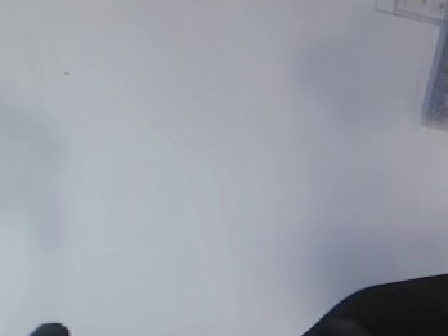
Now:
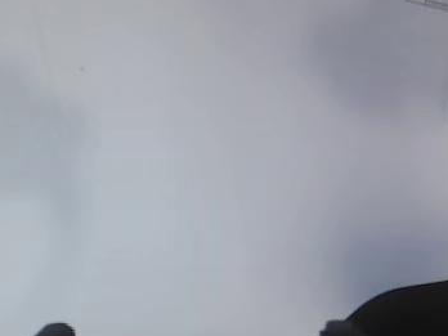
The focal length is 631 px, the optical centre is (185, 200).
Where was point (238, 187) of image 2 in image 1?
[218, 187]
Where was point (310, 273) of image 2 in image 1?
[288, 271]
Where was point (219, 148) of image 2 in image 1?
[199, 150]
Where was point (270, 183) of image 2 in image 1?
[249, 184]
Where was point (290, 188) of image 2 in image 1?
[268, 189]
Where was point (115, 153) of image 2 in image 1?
[98, 155]
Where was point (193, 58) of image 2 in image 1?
[173, 63]
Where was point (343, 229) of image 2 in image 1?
[319, 229]
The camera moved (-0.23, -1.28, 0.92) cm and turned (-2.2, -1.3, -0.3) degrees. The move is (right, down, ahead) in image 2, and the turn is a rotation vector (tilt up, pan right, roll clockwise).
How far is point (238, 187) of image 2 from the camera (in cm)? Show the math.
Match in image 1: (218, 187)
Lens distortion: small
Without the rotation = (218, 187) rotated by (2.2, 1.3, 0.3) degrees = (233, 163)
Shift in y = 163 - 187 = -24 px
Pixels from centre = 163 - 200 = -37 px
Depth = (focal length * move down - pixels from centre * move ahead) / shift = (631 * (-1.28) - (-37) * 0.92) / (-24) = (-807.68 - (-34.04)) / (-24) = -773.64 / (-24) = 32.2 cm
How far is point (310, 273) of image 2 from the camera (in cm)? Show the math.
Match in image 1: (288, 271)
Lens distortion: small
Without the rotation = (288, 271) rotated by (2.2, 1.3, 0.3) degrees = (302, 247)
Shift in y = 247 - 273 = -26 px
Pixels from centre = 247 - 200 = 47 px
Depth = (focal length * move down - pixels from centre * move ahead) / shift = (631 * (-1.28) - 47 * 0.92) / (-26) = (-807.68 - 43.24) / (-26) = -850.92 / (-26) = 32.7 cm
